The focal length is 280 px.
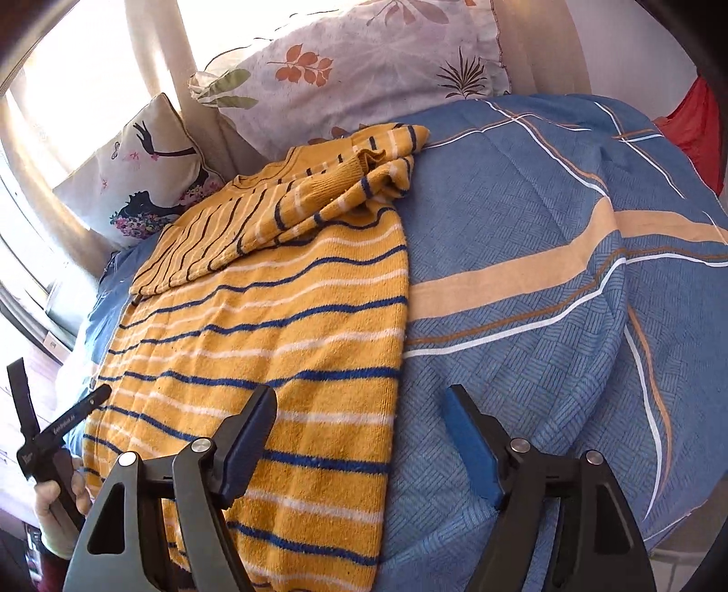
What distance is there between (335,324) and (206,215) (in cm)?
29.3

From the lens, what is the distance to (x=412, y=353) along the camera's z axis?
0.14 meters

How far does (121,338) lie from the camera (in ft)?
0.94

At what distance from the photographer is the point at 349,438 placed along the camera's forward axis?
111mm

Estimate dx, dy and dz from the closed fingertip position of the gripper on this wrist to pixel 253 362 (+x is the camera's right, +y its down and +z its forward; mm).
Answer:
(-65, -7, 29)

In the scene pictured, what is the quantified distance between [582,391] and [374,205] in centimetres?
18.1

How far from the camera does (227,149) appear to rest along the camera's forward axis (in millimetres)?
434

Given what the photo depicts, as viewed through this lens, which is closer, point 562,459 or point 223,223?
point 562,459

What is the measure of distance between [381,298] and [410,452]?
0.269 feet

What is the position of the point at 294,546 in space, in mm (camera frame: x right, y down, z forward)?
(-28, 101, 88)

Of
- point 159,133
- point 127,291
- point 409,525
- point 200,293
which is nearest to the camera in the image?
point 409,525

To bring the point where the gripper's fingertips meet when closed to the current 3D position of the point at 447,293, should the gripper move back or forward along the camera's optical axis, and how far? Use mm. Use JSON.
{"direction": "forward", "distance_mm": 21}

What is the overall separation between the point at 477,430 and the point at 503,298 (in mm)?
81

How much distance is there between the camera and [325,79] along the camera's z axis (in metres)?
0.29

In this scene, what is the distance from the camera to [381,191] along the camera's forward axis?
0.19m

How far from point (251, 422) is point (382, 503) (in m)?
0.06

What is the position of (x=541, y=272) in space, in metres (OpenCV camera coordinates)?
(0.101, -0.023, 0.131)

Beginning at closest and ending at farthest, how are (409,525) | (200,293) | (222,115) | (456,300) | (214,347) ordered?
1. (409,525)
2. (456,300)
3. (214,347)
4. (200,293)
5. (222,115)

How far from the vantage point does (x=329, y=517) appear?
94mm

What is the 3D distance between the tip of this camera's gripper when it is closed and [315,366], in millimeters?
26

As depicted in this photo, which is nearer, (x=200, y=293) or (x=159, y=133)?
(x=200, y=293)

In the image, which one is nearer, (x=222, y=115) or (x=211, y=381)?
(x=211, y=381)

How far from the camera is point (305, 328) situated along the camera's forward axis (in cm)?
15.5

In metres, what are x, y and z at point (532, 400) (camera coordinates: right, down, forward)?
(0.073, 0.036, 0.097)

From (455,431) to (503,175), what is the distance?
20.0 cm

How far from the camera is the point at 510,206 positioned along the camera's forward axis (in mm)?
167

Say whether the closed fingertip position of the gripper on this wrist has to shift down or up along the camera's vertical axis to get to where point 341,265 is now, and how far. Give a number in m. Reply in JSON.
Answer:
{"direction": "up", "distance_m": 0.067}
